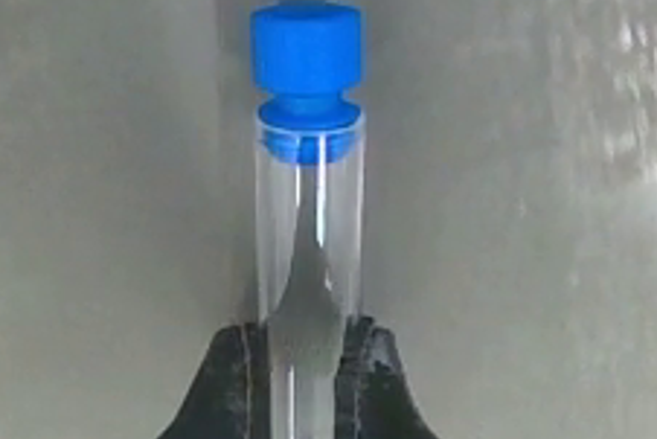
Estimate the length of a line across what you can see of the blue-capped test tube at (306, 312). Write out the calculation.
Physical span ≈ 1.2 cm
Endpoints: (260, 312), (356, 312)
Span in pixels = 356 - 260 = 96 px
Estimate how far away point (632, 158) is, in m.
0.15
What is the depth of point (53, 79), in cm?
13.9
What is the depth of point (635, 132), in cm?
14.6
